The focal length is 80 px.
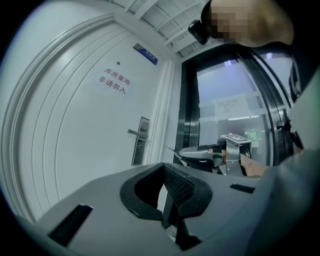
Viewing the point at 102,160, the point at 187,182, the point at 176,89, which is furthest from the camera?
the point at 176,89

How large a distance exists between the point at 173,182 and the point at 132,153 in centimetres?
41.3

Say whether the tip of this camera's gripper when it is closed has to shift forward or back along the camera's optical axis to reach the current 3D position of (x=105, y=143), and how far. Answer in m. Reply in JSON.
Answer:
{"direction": "forward", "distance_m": 0.226}

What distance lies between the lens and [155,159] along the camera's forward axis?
50.1 cm

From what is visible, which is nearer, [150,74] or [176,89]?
[150,74]

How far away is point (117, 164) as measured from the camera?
36.2cm

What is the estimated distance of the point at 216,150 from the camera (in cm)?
14.5

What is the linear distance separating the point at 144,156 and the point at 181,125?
1.544ft

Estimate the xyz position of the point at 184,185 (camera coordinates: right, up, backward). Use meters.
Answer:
(0.024, -0.060, -0.064)

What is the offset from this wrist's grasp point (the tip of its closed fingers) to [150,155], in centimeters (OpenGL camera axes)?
(-7.4, -13.6, -38.4)

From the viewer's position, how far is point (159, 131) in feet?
1.835

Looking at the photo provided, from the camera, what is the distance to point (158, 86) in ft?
2.186

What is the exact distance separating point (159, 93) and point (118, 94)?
0.345m

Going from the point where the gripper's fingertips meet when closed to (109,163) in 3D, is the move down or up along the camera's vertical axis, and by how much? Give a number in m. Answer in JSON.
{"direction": "down", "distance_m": 0.135}

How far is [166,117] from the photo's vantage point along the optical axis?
0.622m

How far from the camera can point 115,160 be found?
0.356 m

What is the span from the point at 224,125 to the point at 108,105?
0.911m

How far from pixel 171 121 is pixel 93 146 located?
602 millimetres

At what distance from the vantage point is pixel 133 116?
1.536ft

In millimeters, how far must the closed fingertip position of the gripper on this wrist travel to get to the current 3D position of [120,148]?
371

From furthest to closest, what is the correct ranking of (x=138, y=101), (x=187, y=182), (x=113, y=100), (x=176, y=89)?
(x=176, y=89)
(x=138, y=101)
(x=113, y=100)
(x=187, y=182)

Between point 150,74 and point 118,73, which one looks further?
point 150,74

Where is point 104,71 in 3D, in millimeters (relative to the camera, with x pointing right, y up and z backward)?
(-343, 339, -329)

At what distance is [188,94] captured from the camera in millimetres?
887

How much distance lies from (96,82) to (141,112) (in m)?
0.334

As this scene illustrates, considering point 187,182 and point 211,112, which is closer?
point 187,182

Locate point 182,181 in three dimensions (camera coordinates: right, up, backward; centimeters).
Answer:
(2.3, -5.6, -6.6)
